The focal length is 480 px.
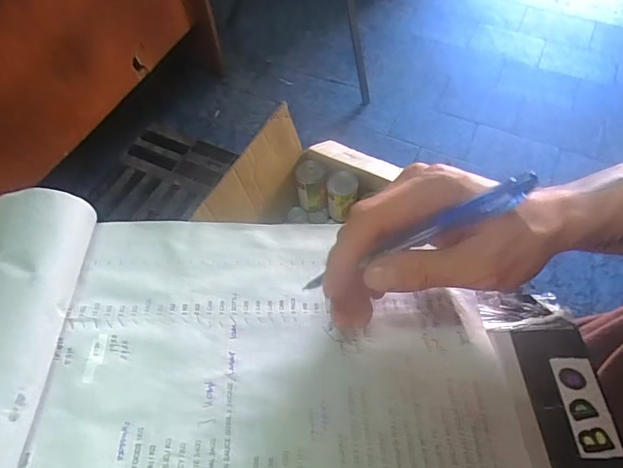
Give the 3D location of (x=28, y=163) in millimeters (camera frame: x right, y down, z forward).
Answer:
(-818, -203, 1432)

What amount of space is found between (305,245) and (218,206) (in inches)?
25.73

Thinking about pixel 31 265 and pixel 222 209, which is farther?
pixel 222 209

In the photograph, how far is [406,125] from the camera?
1916mm

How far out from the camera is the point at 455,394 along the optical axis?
27.4 centimetres

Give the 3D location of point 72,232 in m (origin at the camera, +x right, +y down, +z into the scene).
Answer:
(-0.148, -0.001, 0.306)

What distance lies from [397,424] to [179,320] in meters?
0.140

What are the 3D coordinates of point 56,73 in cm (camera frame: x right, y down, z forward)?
(-70.6, -44.4, 136.5)

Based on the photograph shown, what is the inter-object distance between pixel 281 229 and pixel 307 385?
115 millimetres

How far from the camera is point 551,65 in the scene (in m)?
2.116

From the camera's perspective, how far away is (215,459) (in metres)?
0.246

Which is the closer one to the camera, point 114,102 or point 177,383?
point 177,383

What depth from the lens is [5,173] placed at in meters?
1.404

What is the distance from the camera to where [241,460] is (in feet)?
0.810

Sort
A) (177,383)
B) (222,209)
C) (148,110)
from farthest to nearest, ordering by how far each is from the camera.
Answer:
(148,110) → (222,209) → (177,383)

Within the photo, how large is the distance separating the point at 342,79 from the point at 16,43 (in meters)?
1.225

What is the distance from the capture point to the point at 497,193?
236mm

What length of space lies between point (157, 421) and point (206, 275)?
9.4 centimetres

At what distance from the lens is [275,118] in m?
1.097

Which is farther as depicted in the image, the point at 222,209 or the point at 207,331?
the point at 222,209

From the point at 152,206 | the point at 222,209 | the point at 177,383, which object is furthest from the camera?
the point at 152,206

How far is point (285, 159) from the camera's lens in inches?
45.18

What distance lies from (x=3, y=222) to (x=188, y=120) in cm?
172.6
